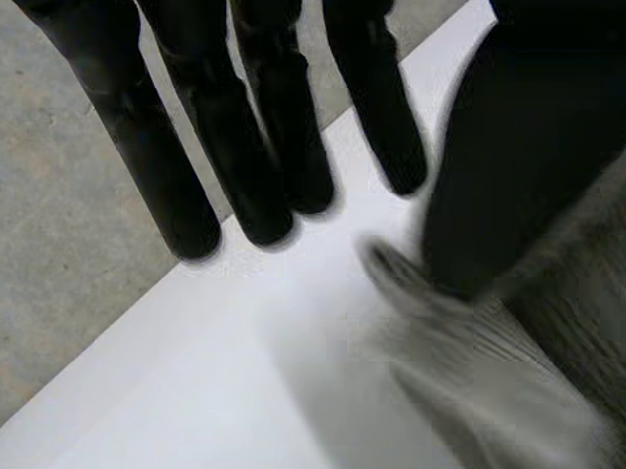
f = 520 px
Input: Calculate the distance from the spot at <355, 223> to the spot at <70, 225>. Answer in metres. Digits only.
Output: 0.290
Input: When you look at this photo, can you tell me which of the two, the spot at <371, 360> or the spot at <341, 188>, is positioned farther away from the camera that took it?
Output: spot at <341, 188>
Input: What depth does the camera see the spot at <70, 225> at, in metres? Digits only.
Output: 0.477
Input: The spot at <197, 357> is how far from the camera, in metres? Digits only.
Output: 0.321
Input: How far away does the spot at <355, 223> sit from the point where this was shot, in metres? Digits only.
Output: 0.319
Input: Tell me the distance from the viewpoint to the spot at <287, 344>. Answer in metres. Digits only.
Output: 0.264
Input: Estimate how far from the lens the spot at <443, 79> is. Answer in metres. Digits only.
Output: 0.421
